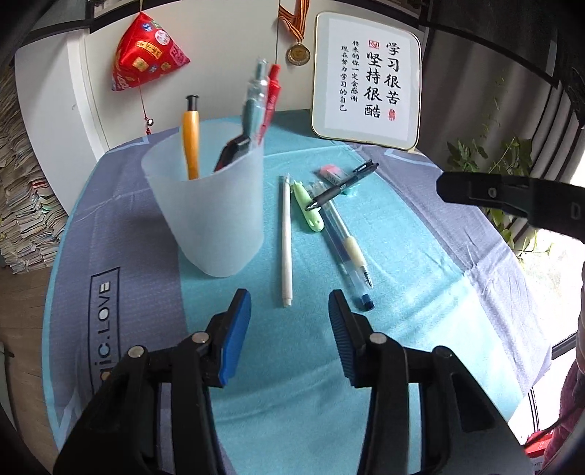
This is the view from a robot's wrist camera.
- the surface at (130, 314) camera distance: 13.6 cm
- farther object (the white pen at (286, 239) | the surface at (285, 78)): The surface at (285, 78)
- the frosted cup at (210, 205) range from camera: 11.4 cm
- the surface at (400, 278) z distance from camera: 17.7 cm
